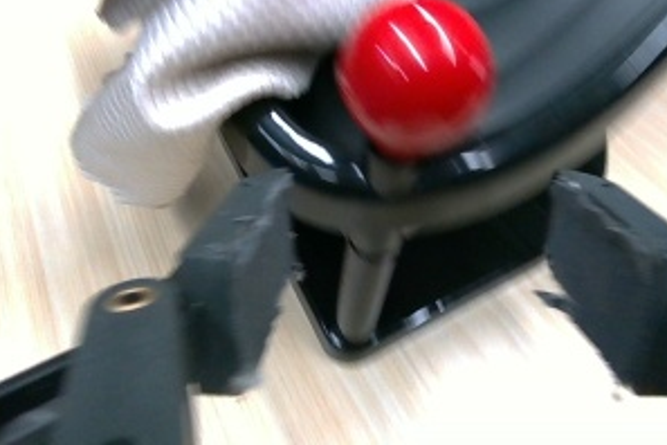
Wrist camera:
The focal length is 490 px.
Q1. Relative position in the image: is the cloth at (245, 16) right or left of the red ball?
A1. Left

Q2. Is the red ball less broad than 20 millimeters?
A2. No

